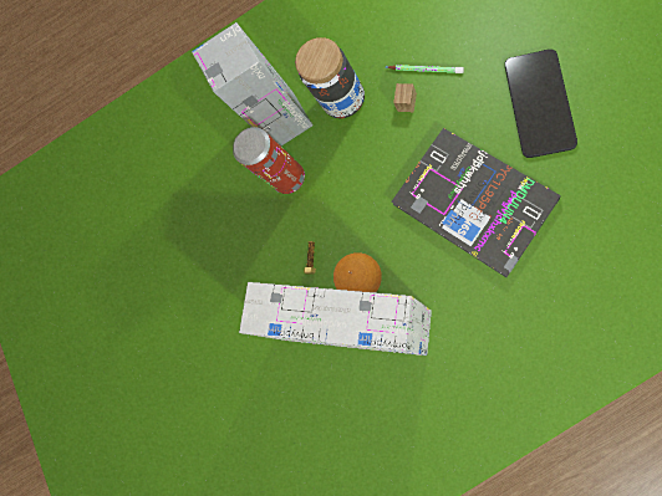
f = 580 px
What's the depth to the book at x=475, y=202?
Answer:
approximately 78.4 centimeters
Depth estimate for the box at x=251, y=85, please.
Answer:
approximately 76.4 centimeters
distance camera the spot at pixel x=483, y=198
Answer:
approximately 78.2 centimeters
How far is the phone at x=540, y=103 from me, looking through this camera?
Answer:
approximately 79.1 centimeters
